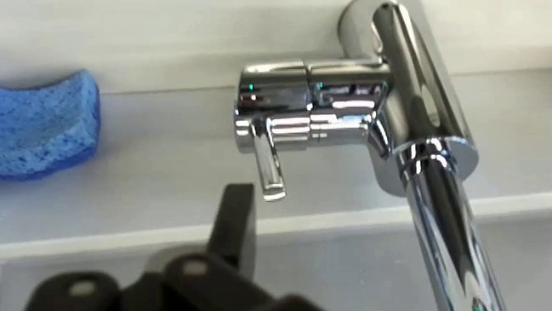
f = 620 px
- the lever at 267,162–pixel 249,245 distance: 6.9 inches
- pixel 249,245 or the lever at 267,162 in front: Pixel 249,245
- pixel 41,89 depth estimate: 14.4 inches
